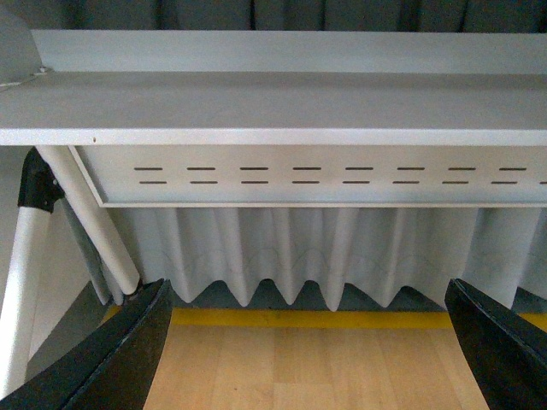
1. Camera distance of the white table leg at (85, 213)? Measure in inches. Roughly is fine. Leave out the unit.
21
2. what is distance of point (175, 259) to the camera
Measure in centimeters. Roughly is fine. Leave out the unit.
72
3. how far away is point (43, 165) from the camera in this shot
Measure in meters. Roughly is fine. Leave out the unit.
0.49
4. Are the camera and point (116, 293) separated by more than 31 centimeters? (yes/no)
Yes
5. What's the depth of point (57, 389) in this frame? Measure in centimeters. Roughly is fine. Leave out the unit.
6
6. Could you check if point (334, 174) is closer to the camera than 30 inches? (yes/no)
Yes
